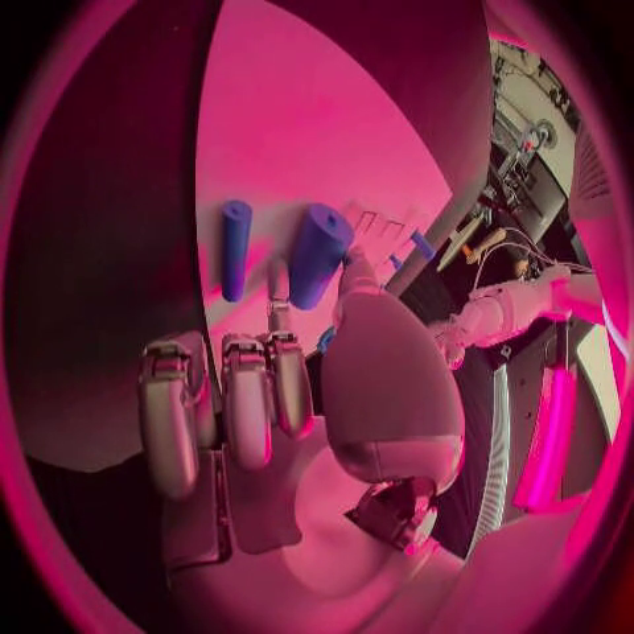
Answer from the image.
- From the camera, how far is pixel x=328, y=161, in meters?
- Somewhere near 0.093 meters.
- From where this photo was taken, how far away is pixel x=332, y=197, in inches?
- It's 4.5 inches away.
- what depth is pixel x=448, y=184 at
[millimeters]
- Pixel x=448, y=184 sits about 209 millimeters away.
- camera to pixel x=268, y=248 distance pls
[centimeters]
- Roughly 11.5 centimeters from the viewpoint.
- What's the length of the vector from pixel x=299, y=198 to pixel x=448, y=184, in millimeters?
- About 276 millimeters apart.
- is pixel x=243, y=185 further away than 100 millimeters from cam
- no
